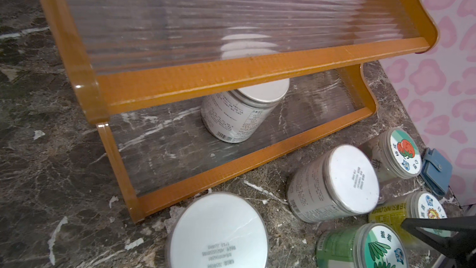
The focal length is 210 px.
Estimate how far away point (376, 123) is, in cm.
50.1
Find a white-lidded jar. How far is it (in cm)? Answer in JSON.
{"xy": [332, 189], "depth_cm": 25.3}
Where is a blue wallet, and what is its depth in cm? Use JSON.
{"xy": [436, 173], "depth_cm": 51.6}
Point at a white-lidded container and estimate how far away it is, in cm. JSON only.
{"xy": [217, 239], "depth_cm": 17.7}
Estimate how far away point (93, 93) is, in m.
0.11
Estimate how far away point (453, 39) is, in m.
0.54
